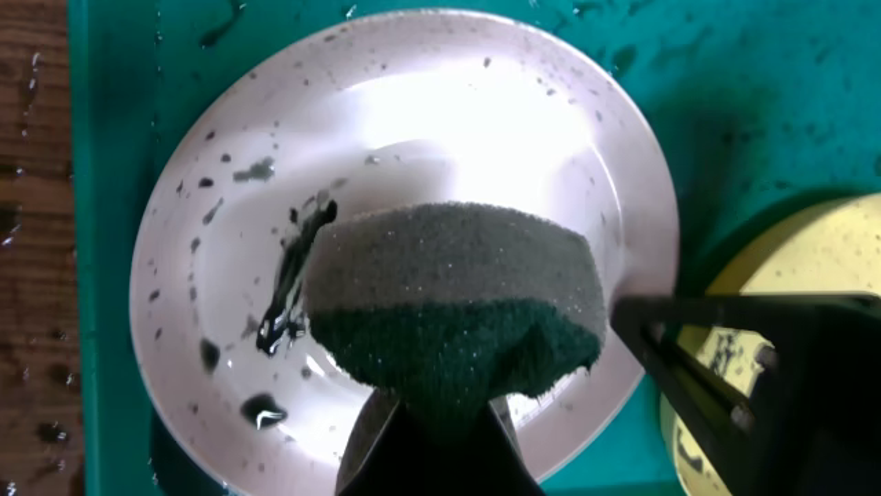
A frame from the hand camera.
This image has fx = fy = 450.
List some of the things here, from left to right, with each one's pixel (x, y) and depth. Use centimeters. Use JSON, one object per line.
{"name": "white plate", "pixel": [394, 109], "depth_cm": 14.2}
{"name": "teal tray", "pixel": [760, 112], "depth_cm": 18.6}
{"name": "yellow bowl", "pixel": [834, 245], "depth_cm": 21.8}

